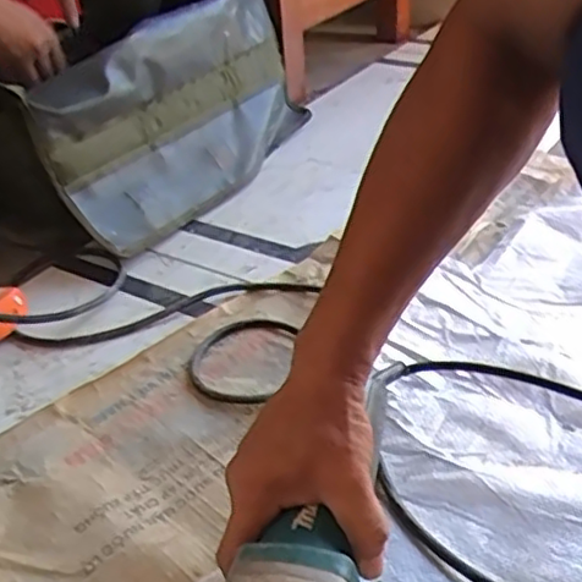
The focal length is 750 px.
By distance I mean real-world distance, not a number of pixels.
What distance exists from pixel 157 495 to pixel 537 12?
0.44m

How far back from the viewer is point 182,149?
1.00m

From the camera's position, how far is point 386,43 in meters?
1.69

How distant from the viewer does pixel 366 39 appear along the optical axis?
65.04 inches

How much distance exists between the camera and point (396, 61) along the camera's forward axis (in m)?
1.47

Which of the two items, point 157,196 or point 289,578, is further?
point 157,196

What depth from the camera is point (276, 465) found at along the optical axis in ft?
1.42

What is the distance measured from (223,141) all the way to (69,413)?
1.645 feet

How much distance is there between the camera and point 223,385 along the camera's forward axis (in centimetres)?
70.3

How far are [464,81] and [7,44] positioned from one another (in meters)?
0.81

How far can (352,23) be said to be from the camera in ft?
5.34

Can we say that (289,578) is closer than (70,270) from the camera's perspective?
Yes

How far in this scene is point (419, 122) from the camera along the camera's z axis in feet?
1.50

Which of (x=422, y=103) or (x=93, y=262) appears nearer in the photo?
(x=422, y=103)

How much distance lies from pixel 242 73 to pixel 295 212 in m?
0.23

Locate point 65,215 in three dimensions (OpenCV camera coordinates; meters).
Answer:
(-0.299, -0.099, 0.998)

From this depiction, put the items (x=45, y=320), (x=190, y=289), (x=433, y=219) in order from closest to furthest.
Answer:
(x=433, y=219) → (x=45, y=320) → (x=190, y=289)

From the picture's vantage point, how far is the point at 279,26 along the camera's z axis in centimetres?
122.2

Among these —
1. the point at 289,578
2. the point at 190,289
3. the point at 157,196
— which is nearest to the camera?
the point at 289,578

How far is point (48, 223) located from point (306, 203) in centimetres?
34.3

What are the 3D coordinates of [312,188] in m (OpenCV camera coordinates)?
(0.030, -0.143, 1.056)

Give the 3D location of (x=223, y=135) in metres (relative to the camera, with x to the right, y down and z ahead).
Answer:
(-0.094, -0.216, 1.051)

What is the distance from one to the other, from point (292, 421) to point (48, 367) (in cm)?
38.7
